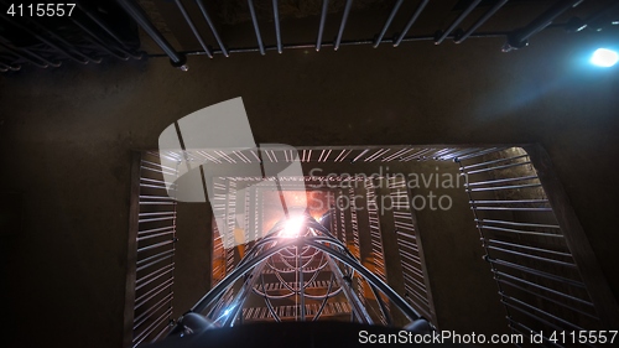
viewer distance to the metal pipe @ 537,273 (m) = 1.3
